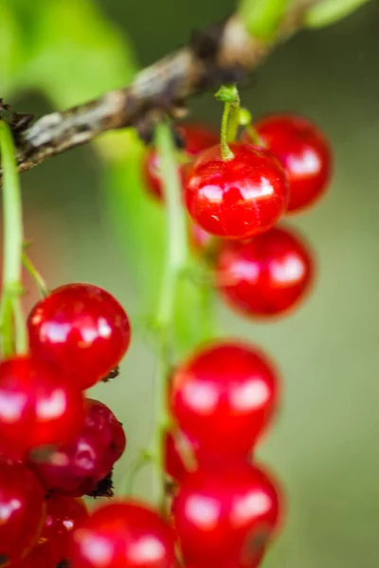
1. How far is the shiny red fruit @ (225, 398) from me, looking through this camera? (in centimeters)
Approximately 8.8 centimeters
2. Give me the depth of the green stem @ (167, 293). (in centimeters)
Approximately 9.9 centimeters
